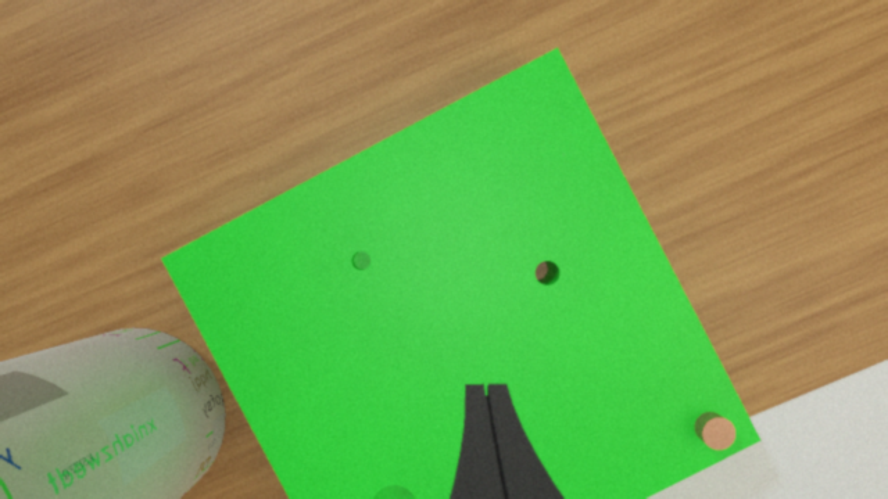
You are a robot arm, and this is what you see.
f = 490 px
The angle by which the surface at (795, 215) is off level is 0°.
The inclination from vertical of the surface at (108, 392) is 0°.
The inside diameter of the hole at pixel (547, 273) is 0.9 centimeters.
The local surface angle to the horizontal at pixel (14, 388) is 90°.
